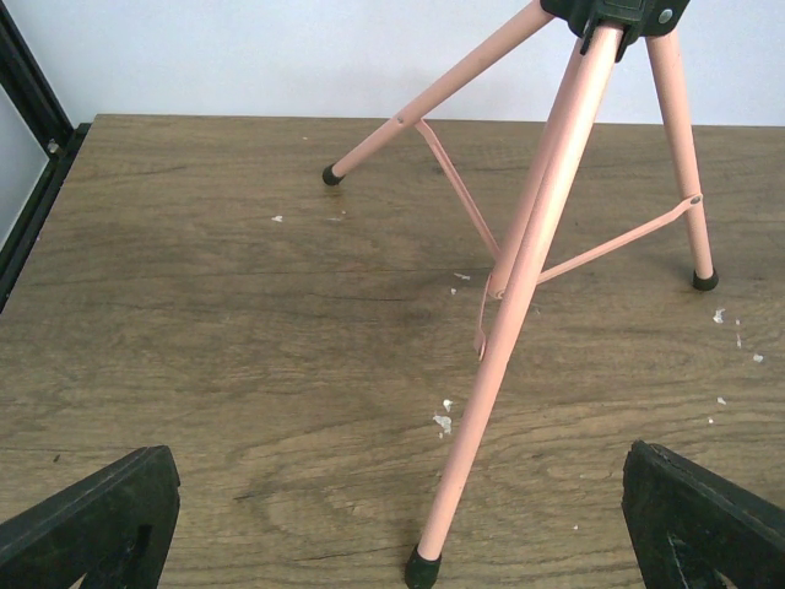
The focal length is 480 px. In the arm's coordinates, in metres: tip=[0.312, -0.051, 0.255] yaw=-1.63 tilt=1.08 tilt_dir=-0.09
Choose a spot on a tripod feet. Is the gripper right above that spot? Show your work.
Tripod feet: pixel (421, 569)
Going straight down, the gripper lands: below the picture
Offset right in the picture ~ 0.025 m
Offset up in the picture ~ 0.012 m
Picture right, in the arm's axes = (cos(yaw), sin(yaw)) = (cos(-1.63), sin(-1.63)) = (-0.059, -0.998)
Picture up, in the arm's axes = (-sin(yaw), cos(yaw)) = (0.998, -0.059)
Move = offset right * picture right + offset up * picture up = 0.025 * (-0.059, -0.998) + 0.012 * (0.998, -0.059) = (0.011, -0.026) m
New position = tip + move = (0.312, -0.051) + (0.011, -0.026) = (0.323, -0.077) m
Length of the move = sqrt(0.011**2 + (-0.026)**2) = 0.028 m
Lined up (within 0.02 m)? 0.028 >= 0.02, so no
